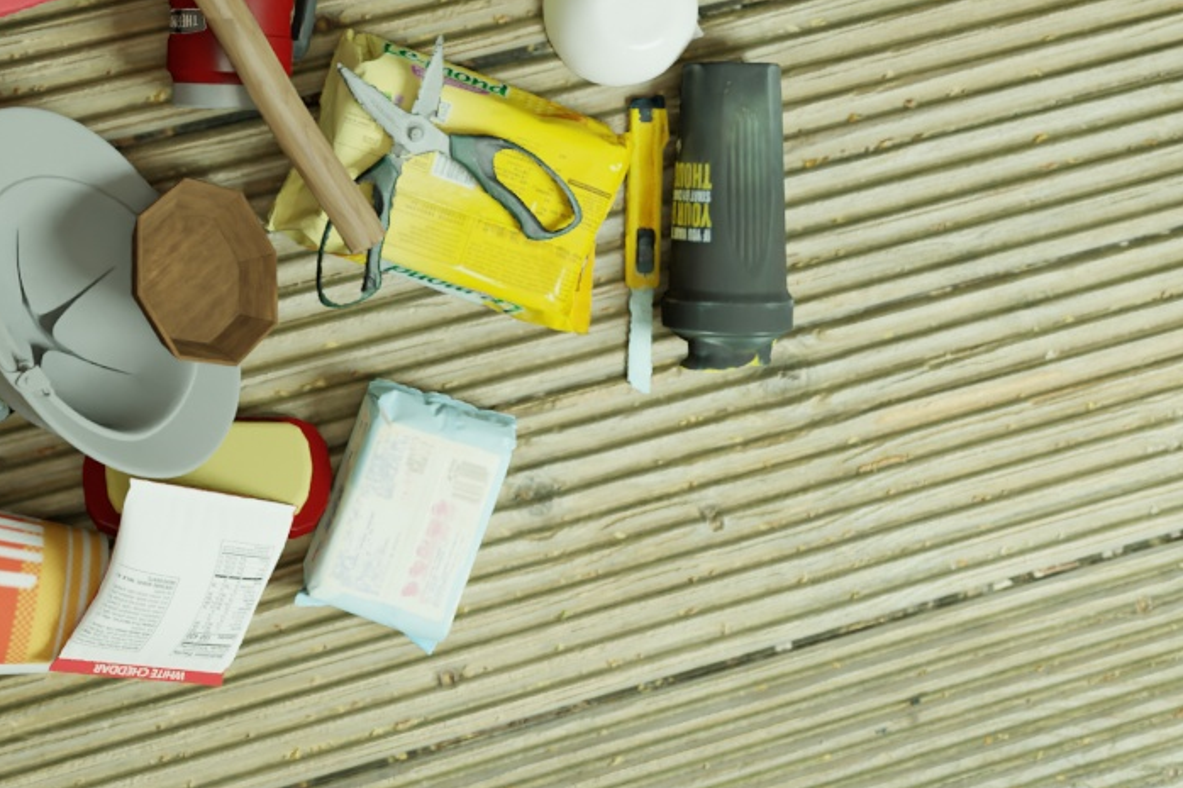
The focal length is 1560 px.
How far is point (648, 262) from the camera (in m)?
1.149
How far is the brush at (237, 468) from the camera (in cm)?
108.9
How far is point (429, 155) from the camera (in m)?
1.069
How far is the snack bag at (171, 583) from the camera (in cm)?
103.8
